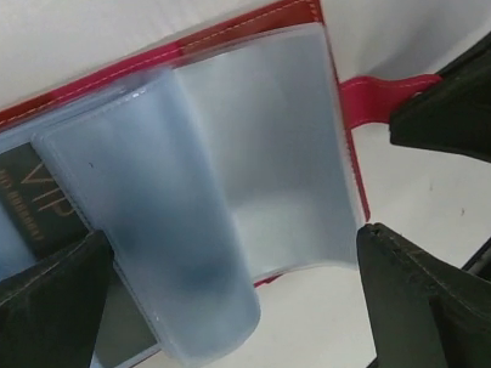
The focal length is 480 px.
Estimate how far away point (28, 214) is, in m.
0.138
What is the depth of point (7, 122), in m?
0.138
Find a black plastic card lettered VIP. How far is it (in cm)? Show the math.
Pixel: (39, 210)
Opposite edges: (9, 216), (56, 184)
Size in the image = sqrt((56 - 9)^2 + (216 - 184)^2) = 57 px
True size ≈ 1.6 cm
Depth = focal length * true size / size in the image = 480 * 1.6 / 57 = 13.5 cm
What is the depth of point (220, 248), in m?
0.159
